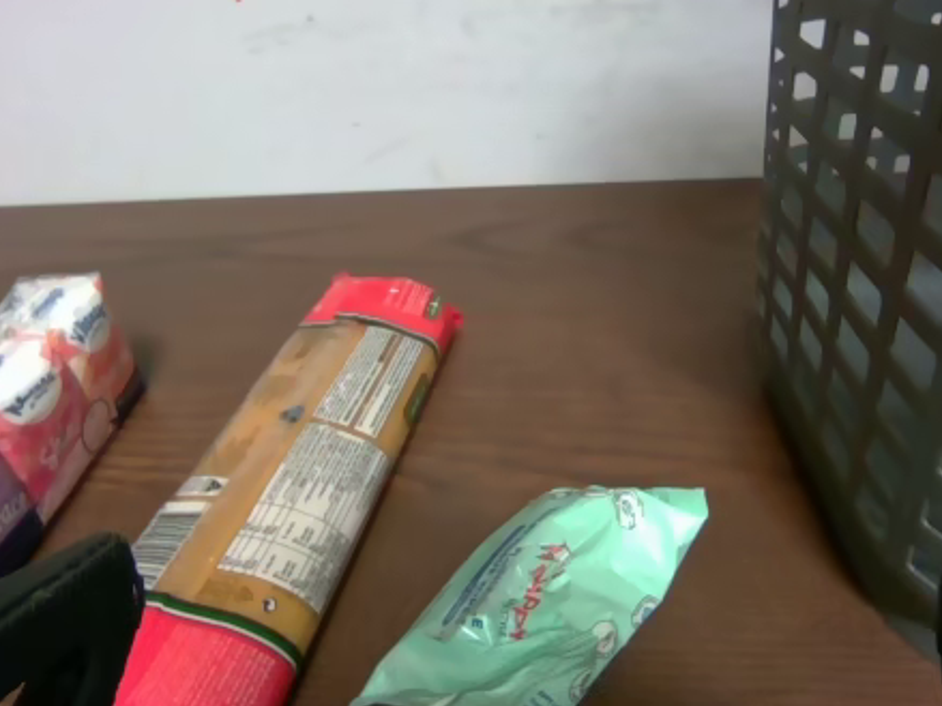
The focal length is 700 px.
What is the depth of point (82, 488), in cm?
33.9
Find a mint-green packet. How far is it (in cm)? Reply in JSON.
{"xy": [556, 589], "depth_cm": 22.6}
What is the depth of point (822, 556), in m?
0.286
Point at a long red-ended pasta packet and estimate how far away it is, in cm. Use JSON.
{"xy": [245, 543], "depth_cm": 26.7}
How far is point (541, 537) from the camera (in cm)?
23.9
